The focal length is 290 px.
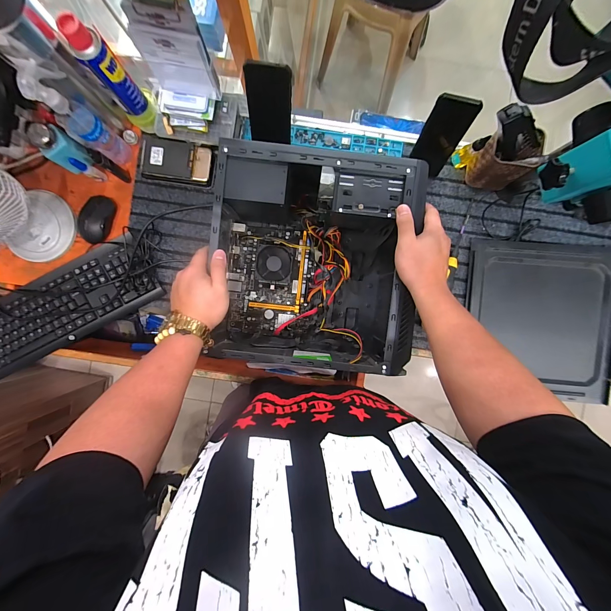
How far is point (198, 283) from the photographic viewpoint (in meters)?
0.419

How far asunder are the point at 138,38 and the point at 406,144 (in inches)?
20.01

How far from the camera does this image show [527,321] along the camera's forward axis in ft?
2.111

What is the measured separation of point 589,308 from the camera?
61.2 centimetres

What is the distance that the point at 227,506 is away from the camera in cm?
21.6

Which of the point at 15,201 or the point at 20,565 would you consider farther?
the point at 15,201

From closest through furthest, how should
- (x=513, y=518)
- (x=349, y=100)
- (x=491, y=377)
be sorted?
(x=513, y=518) < (x=491, y=377) < (x=349, y=100)

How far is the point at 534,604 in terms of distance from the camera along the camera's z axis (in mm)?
162

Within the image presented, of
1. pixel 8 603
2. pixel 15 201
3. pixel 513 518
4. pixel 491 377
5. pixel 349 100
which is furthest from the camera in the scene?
pixel 349 100

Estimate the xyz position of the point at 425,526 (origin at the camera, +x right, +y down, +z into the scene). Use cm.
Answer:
(8.8, 16.2, 20.9)

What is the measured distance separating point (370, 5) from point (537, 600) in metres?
1.433

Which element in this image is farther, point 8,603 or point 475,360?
point 475,360

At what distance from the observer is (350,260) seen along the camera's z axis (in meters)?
0.618

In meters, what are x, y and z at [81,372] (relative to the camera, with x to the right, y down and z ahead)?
(-1.118, 0.334, 1.422)

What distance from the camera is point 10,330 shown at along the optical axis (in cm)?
60.8

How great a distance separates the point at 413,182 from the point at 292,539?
18.56 inches

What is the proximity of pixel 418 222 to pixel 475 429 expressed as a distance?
30.5 cm

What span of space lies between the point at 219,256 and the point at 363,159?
0.892 feet

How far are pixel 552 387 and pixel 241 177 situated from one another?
31.35 inches

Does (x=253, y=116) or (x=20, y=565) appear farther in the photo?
(x=253, y=116)

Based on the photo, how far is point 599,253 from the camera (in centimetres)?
60.5

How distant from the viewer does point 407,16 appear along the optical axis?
0.953 metres

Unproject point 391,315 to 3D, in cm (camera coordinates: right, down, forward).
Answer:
(14.0, 1.7, 46.4)
